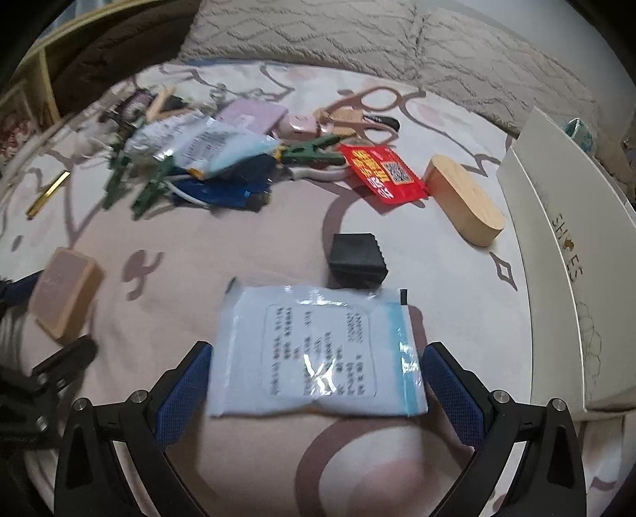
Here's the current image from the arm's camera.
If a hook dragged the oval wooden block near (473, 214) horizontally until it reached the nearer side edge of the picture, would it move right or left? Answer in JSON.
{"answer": "right"}
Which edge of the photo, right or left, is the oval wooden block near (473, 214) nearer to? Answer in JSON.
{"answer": "right"}
